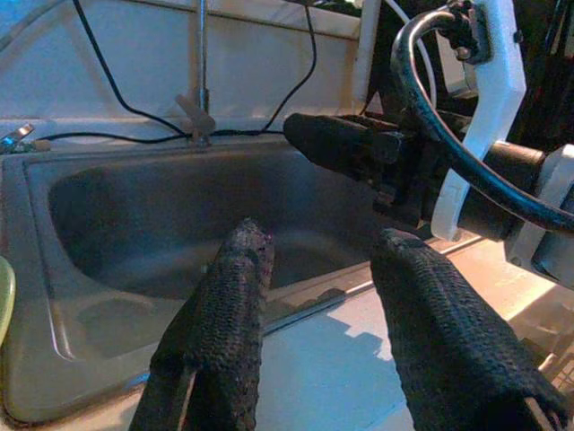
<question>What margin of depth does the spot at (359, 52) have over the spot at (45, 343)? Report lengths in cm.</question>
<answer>48.6</answer>
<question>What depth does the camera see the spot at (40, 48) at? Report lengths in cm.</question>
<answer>44.7</answer>
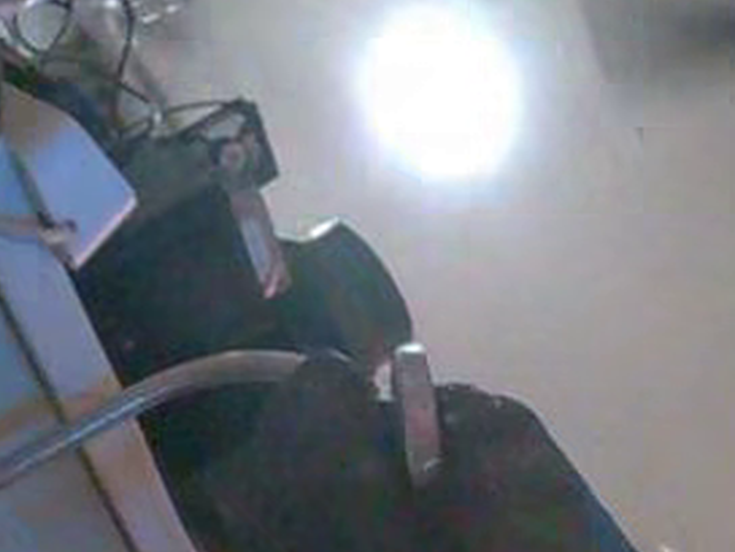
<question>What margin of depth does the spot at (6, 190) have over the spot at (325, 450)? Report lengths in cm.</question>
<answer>44.2</answer>
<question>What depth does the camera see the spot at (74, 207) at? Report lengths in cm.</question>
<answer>53.6</answer>
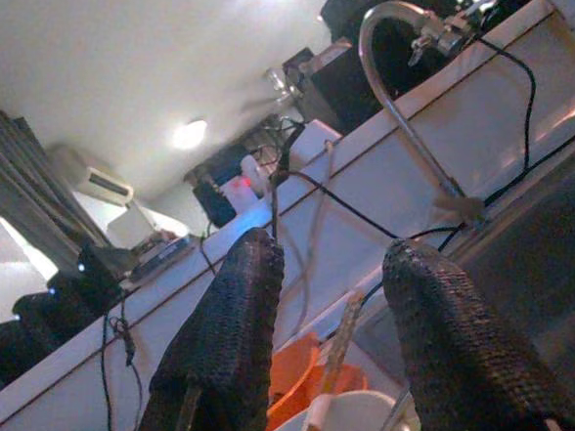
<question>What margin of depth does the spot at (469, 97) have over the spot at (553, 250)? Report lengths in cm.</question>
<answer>11.7</answer>
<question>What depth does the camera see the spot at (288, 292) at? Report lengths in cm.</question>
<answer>59.3</answer>
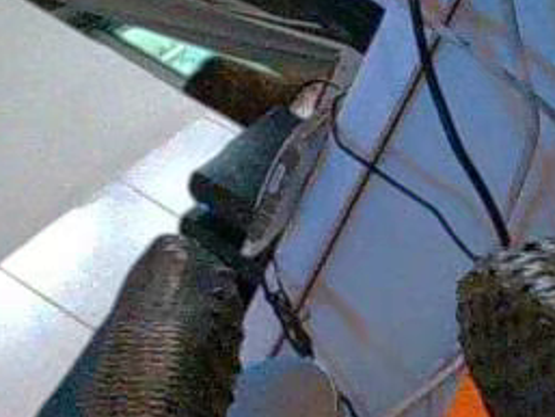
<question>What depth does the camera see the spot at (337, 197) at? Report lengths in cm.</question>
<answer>64.2</answer>
